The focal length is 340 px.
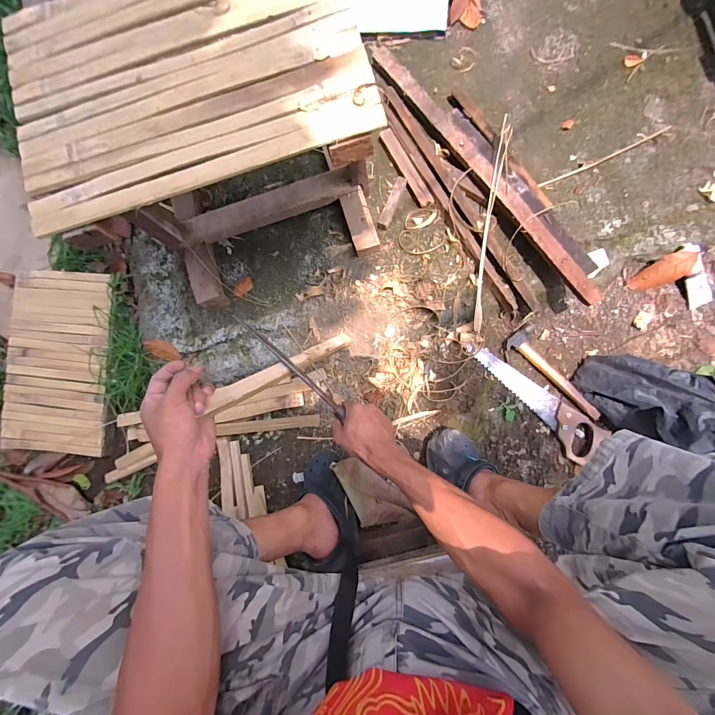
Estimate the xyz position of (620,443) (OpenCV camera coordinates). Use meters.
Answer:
(0.359, 0.118, 0.457)

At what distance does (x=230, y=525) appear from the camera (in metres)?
0.51

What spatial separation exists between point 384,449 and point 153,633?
0.31 metres

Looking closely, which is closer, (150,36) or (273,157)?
(273,157)

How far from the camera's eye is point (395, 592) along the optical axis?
0.43 meters

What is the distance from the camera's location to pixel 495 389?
77.0 centimetres

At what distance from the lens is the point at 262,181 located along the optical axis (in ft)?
2.79

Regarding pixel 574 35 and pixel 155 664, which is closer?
pixel 155 664

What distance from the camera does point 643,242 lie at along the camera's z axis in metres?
0.73

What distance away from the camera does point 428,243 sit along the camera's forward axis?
784 mm

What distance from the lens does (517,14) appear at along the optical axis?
2.642ft

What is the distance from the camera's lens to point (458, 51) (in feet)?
2.69

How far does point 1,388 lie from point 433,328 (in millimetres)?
1127

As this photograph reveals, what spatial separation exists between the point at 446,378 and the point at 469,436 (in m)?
0.14

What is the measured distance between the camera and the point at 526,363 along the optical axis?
76.3 centimetres

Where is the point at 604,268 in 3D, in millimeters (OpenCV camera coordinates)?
(542, -196, 735)

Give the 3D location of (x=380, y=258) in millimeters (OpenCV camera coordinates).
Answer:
(55, -234, 792)

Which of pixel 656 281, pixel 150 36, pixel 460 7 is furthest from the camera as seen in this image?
pixel 460 7

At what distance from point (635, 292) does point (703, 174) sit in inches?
10.77

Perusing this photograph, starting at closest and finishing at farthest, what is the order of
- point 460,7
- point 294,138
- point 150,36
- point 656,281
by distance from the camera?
point 294,138
point 150,36
point 656,281
point 460,7

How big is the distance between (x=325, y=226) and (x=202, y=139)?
0.38 metres

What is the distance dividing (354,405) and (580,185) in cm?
71.9

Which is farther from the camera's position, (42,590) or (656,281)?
(656,281)
